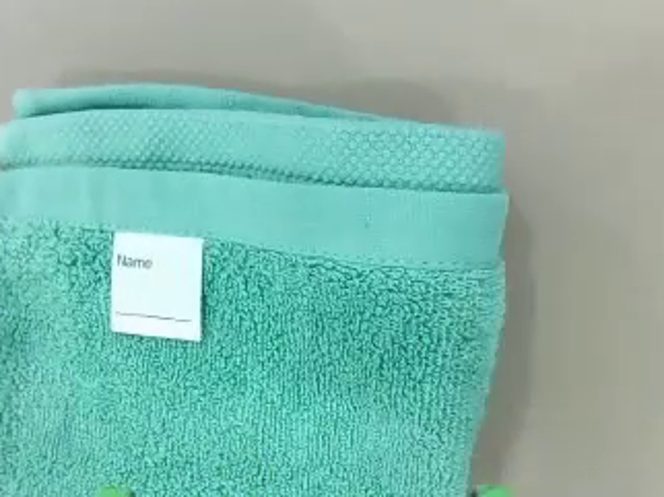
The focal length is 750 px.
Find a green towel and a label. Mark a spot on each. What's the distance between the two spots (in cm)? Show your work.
Green towel: at (236, 411), depth ≈ 21.2 cm
Label: at (157, 285), depth ≈ 21.7 cm
Gap across the image ≈ 4.3 cm
Depth gap = 21.7 - 21.2 = 0.5 cm
Distance = √(gap across the image² + depth gap²) = √(4.3² + 0.5²) = 4.3 cm
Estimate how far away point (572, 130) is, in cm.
21.1
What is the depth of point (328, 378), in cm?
20.1
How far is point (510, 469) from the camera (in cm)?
22.3
